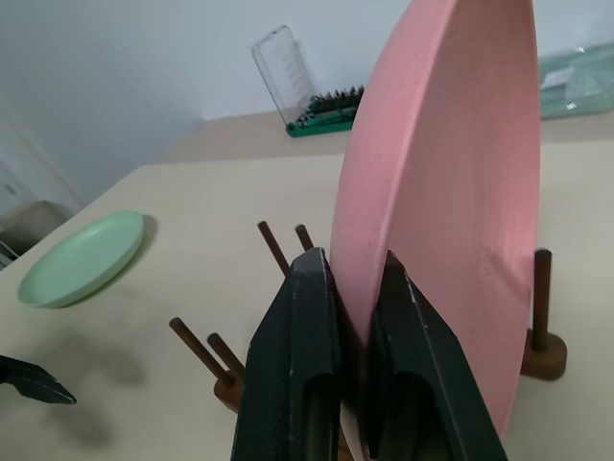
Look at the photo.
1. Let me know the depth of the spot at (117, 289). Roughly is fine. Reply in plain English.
Around 48 cm.
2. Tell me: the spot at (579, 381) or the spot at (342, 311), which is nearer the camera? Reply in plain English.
That's the spot at (342, 311).
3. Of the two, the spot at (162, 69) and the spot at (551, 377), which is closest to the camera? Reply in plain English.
The closer one is the spot at (551, 377).
